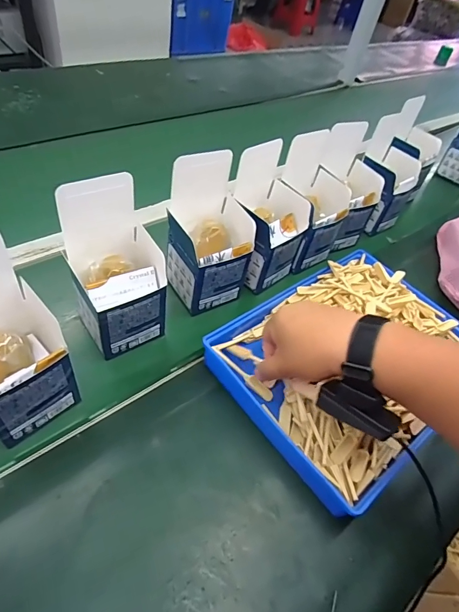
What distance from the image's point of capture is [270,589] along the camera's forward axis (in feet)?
1.086

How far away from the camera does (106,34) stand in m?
1.979

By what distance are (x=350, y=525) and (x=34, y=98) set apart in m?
0.952

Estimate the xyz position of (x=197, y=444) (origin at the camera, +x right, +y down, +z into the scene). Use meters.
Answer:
(-0.033, 0.145, 0.399)

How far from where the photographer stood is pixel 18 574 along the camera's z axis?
12.34 inches

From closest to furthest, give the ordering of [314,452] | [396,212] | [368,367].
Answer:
[368,367] → [314,452] → [396,212]

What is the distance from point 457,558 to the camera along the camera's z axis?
652 millimetres

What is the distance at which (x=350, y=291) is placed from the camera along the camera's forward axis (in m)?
0.515

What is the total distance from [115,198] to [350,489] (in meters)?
0.374

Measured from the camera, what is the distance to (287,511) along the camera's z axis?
0.371m

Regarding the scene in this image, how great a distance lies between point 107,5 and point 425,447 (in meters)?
2.395

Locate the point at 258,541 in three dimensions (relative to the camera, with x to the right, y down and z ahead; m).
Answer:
(0.027, 0.217, 0.352)

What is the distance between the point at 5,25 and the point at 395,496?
229.2 centimetres

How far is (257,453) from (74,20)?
88.43 inches

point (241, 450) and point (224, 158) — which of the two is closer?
point (241, 450)

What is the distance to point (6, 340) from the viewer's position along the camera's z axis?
13.58 inches

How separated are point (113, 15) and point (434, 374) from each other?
7.855ft

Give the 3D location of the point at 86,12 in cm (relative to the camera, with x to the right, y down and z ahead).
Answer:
(-69.7, -143.2, 186.5)

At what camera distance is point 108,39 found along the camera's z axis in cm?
199.5

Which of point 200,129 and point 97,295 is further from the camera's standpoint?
point 200,129

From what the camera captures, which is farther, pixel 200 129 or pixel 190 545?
pixel 200 129

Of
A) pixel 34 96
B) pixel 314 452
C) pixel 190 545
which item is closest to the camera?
pixel 190 545

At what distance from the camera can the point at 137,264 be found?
474 millimetres
